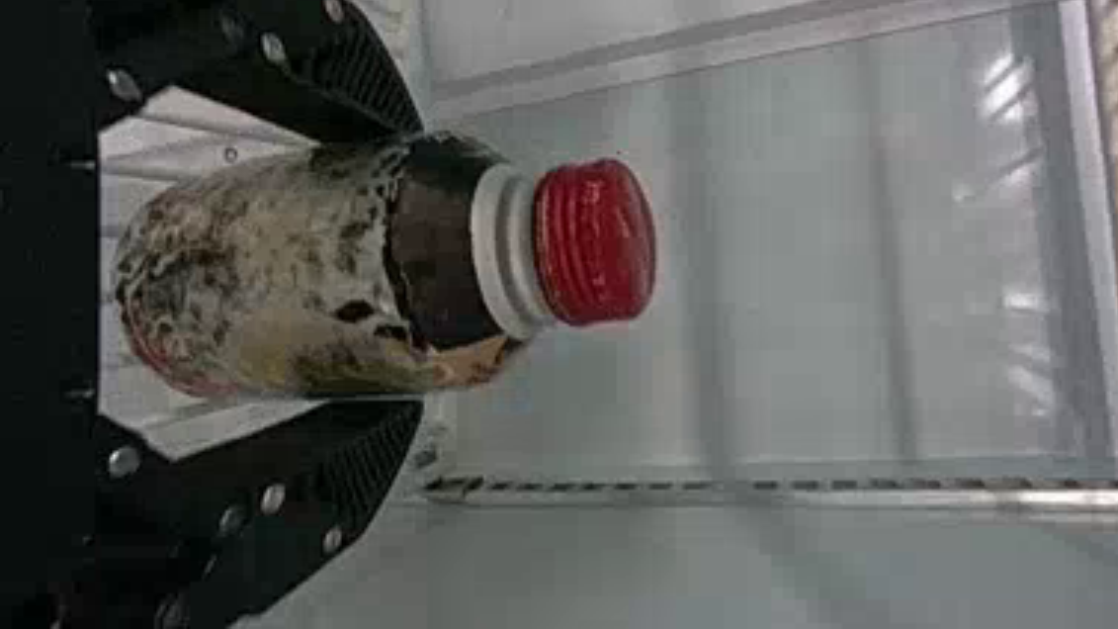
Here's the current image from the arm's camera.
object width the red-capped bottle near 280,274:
6.0 centimeters
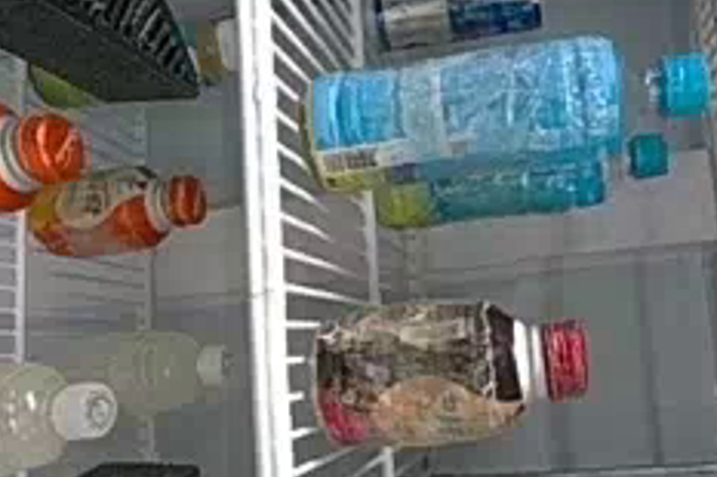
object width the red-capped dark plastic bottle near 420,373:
6.7 centimeters
